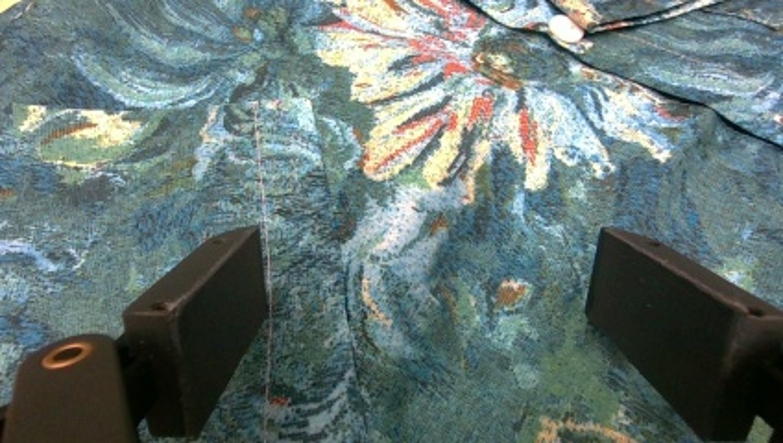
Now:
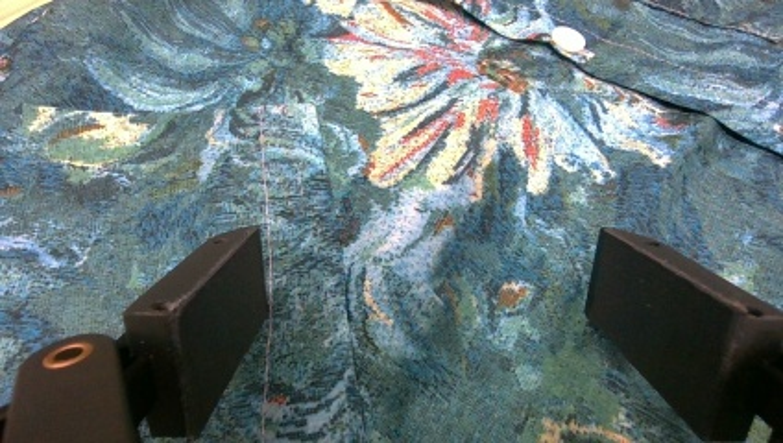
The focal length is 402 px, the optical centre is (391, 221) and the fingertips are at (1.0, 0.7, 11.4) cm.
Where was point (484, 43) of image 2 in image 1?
[481, 31]
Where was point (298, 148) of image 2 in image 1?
[294, 144]
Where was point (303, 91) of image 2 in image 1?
[297, 84]
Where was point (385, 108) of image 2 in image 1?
[380, 97]
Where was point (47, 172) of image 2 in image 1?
[40, 173]
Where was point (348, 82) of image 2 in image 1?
[342, 72]
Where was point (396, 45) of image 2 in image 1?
[390, 33]
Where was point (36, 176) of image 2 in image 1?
[29, 178]
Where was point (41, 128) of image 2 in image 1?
[32, 128]
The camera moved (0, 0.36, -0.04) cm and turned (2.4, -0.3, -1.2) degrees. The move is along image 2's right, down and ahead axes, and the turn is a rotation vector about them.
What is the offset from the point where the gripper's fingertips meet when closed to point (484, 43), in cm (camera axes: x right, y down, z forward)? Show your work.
Same point in image 1: (481, 31)
Lens distortion: small
Without the rotation = (481, 31) rotated by (-2.4, 0.3, 1.2) degrees = (485, 53)
Parallax in y = 53 - 43 = 10 px
Pixels from centre = 53 - 221 = -168 px
Depth = (focal length * move down - pixels from centre * move ahead) / parallax = (402 * 0.36 - (-168) * (-0.04)) / 10 = (144.72 - 6.72) / 10 = 138 / 10 = 13.8 cm
Right of the camera = (x - centre x) * depth / focal length = (484 - 391) * 13.8 / 402 = 3.2 cm
Down from the camera = (y - centre y) * depth / focal length = (43 - 221) * 13.8 / 402 = -6.1 cm
From the fingertips = (right, down, depth) - fingertips = (3.2, -6.1, 13.8) - (1.0, 0.7, 11.4) = (2.2, -6.8, 2.4) cm
Between the fingers? no
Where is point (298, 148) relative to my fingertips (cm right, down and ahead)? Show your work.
Same point in image 1: (294, 144)
Lens distortion: small
Without the rotation = (294, 144) rotated by (-2.4, 0.3, 1.2) degrees = (298, 159)
Parallax in y = 159 - 148 = 11 px
Pixels from centre = 159 - 221 = -62 px
Depth = (focal length * move down - pixels from centre * move ahead) / parallax = (402 * 0.36 - (-62) * (-0.04)) / 11 = (144.72 - 2.48) / 11 = 142.24 / 11 = 12.9 cm
Right of the camera = (x - centre x) * depth / focal length = (298 - 391) * 12.9 / 402 = -3.0 cm
Down from the camera = (y - centre y) * depth / focal length = (148 - 221) * 12.9 / 402 = -2.3 cm
From the fingertips = (right, down, depth) - fingertips = (-3.0, -2.3, 12.9) - (1.0, 0.7, 11.4) = (-4.0, -3.0, 1.5) cm
Between the fingers? no
